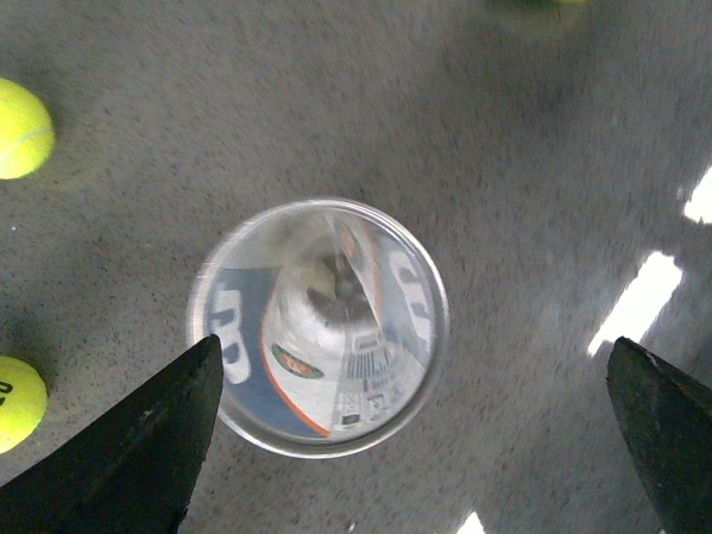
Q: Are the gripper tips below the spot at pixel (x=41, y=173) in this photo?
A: yes
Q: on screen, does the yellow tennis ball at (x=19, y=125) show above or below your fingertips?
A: above
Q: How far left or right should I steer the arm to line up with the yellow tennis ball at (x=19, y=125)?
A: left by 23.2 centimetres
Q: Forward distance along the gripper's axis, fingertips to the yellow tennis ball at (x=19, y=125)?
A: 22.8 centimetres
